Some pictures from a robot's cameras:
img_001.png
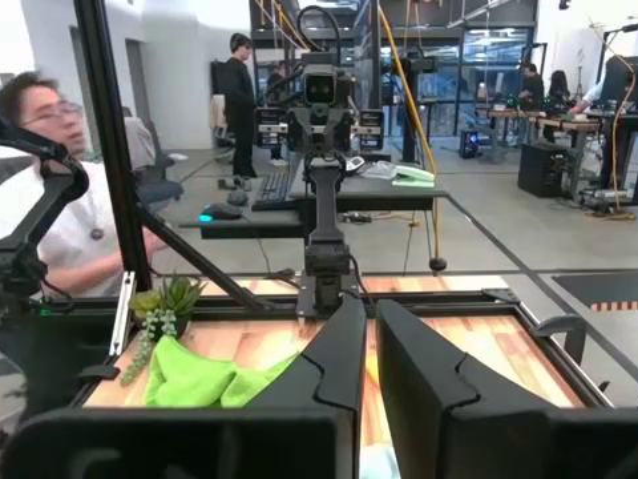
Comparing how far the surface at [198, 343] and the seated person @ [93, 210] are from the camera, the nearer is the surface at [198, 343].
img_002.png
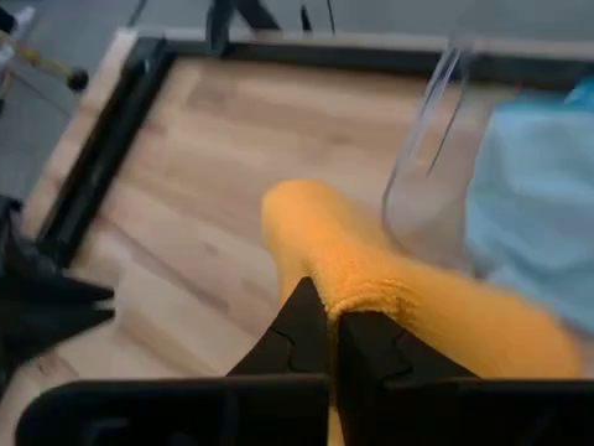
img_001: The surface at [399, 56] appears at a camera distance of 1.37 m.
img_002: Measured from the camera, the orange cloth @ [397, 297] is 0.09 m away.
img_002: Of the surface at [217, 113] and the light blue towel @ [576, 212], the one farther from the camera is the surface at [217, 113].
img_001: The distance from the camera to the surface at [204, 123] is 4.99 m.
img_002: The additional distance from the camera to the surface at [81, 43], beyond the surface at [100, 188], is 2.17 m.
